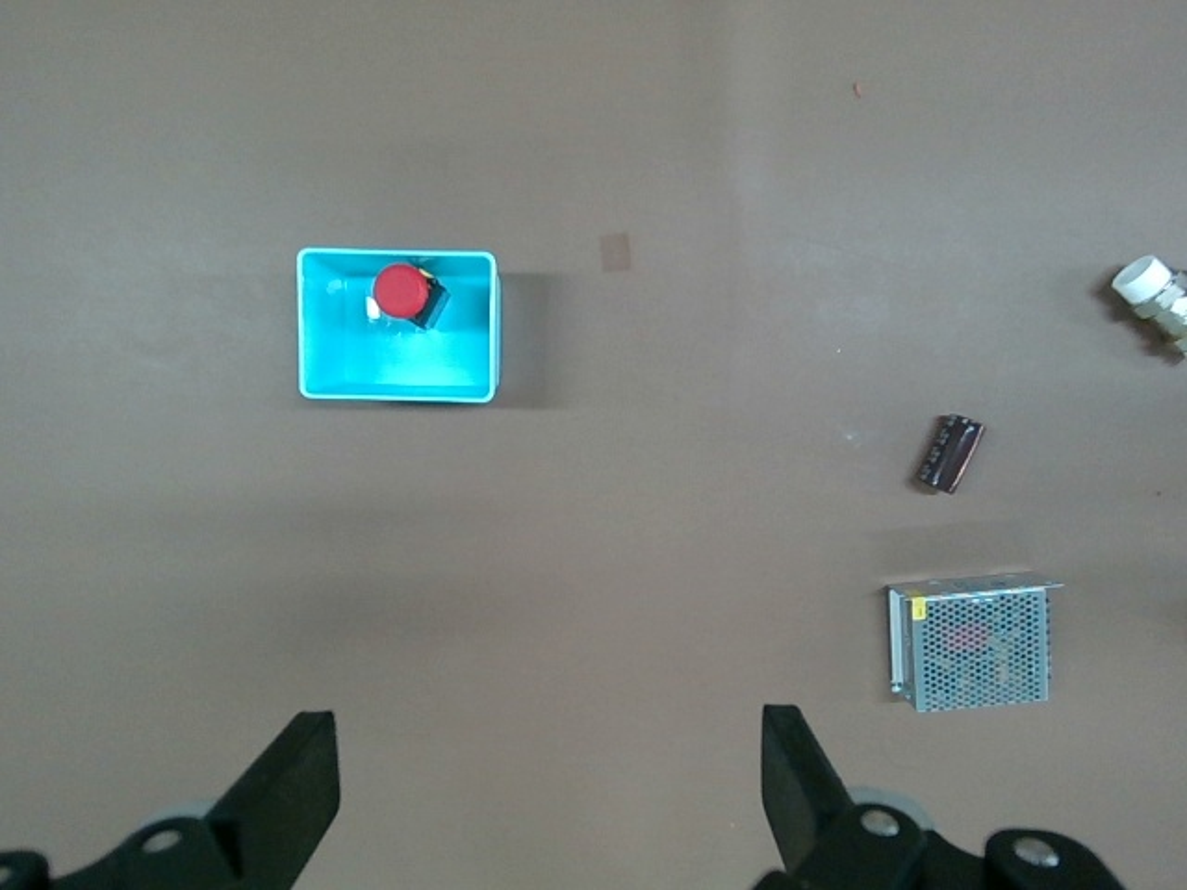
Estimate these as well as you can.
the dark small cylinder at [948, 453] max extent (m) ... 0.064
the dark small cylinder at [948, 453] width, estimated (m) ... 0.034
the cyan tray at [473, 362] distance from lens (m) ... 0.592
